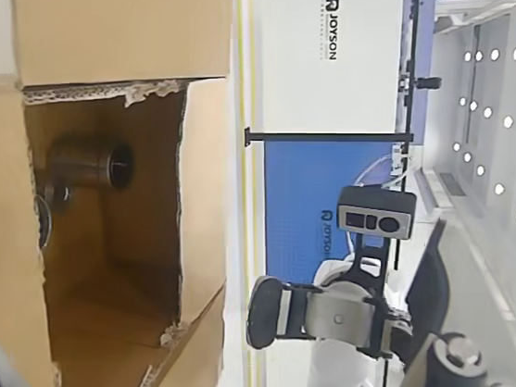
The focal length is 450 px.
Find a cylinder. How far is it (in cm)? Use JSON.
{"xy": [81, 159], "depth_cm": 41.6}
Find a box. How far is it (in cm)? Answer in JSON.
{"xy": [109, 322], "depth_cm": 42.1}
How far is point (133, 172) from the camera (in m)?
0.466
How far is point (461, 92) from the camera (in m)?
6.806
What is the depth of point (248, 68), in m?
3.118
